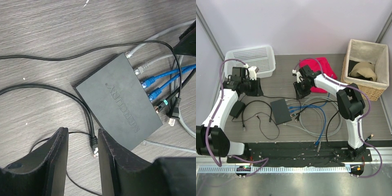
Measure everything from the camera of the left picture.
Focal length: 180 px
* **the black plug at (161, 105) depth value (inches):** 13.4
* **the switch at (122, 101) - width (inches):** 3.9
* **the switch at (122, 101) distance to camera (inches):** 12.1
